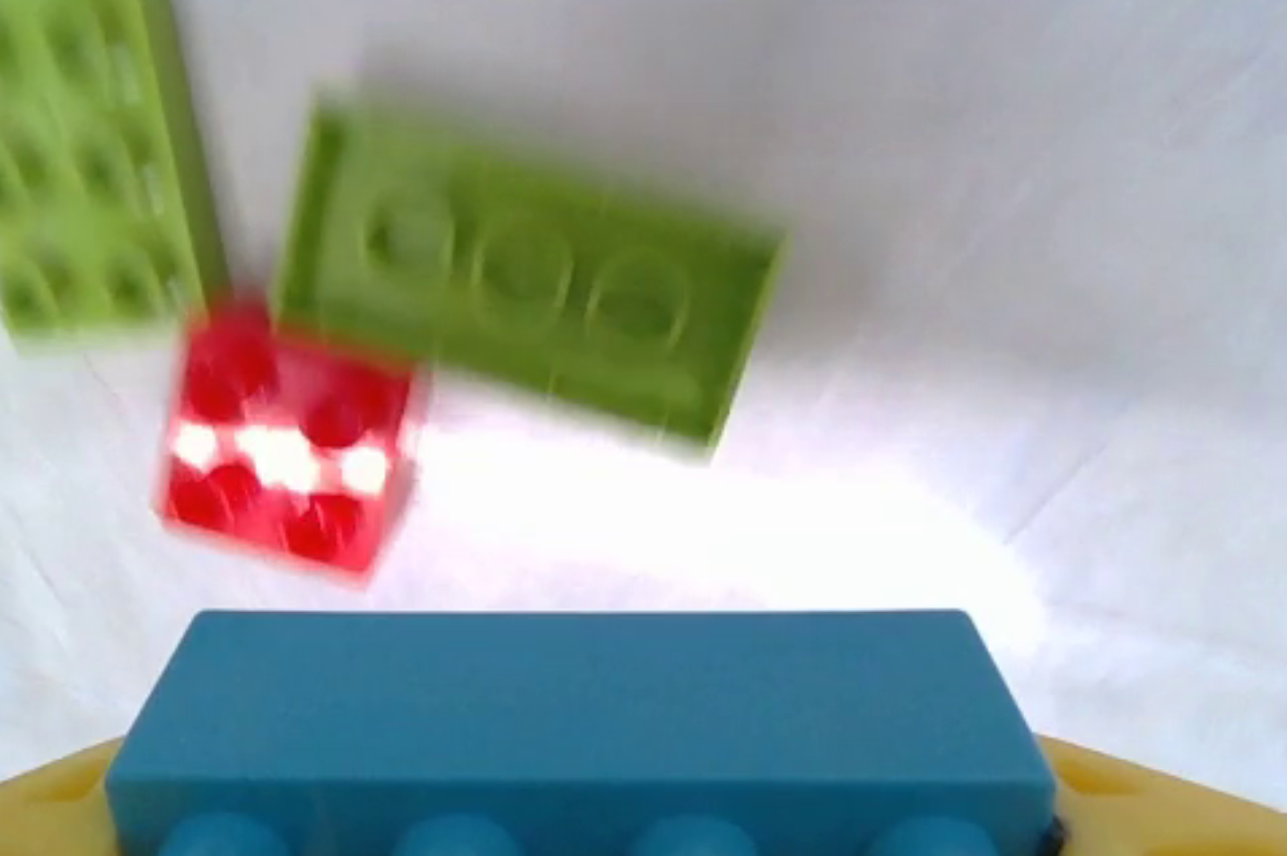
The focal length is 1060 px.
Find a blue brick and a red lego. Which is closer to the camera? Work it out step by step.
Blue brick: at (426, 825), depth ≈ 6.8 cm
Red lego: at (289, 434), depth ≈ 14.2 cm
Comparison: 6.8 < 14.2
Closer: blue brick
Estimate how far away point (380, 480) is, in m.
0.144
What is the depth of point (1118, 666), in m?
0.162
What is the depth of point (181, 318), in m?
0.150
